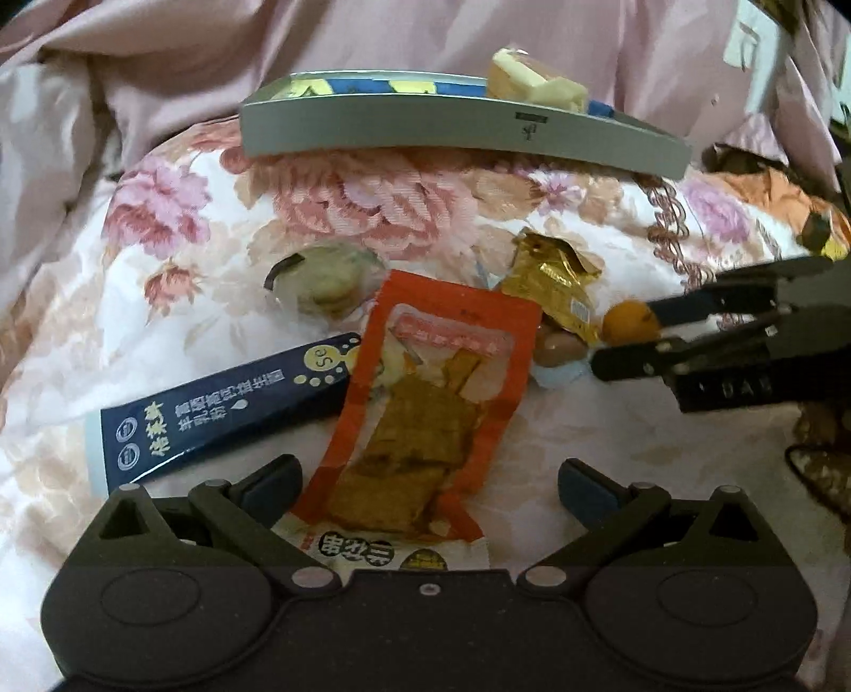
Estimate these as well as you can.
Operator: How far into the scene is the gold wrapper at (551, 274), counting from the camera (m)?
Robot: Somewhere near 0.223m.
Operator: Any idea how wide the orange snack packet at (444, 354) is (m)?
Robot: 0.066m or so.
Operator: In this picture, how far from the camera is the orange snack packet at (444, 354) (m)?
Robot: Maybe 0.182m.
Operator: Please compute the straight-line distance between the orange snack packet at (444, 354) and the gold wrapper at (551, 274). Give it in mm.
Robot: Just about 91mm.
